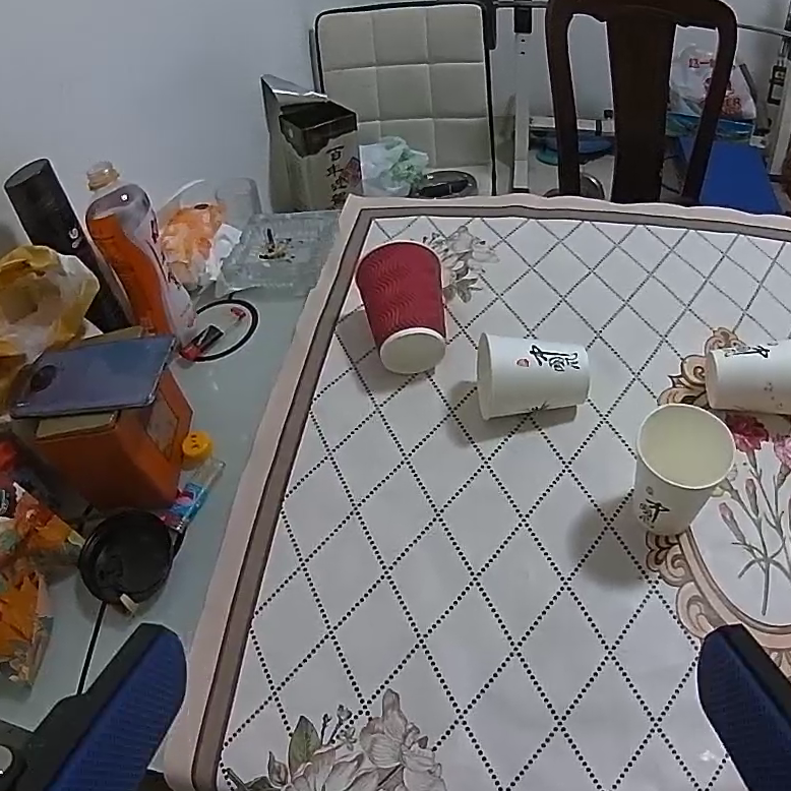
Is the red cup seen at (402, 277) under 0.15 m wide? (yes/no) Yes.
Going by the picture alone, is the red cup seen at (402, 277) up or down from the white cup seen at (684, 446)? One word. Up.
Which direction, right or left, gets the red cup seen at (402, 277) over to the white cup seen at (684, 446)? Right.
